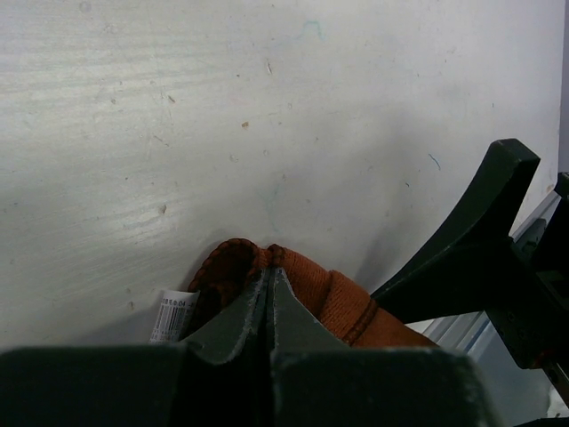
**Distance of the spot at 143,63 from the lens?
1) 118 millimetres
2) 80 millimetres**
1) 118 millimetres

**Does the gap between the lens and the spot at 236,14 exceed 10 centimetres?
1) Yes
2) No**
1) Yes

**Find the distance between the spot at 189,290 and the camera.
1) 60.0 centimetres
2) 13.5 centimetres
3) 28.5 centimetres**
2) 13.5 centimetres

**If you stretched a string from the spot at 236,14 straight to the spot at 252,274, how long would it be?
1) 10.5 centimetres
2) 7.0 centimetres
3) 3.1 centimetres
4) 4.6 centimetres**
1) 10.5 centimetres

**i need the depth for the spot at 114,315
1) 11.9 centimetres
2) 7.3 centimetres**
1) 11.9 centimetres

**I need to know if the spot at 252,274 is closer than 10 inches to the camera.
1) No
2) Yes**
2) Yes

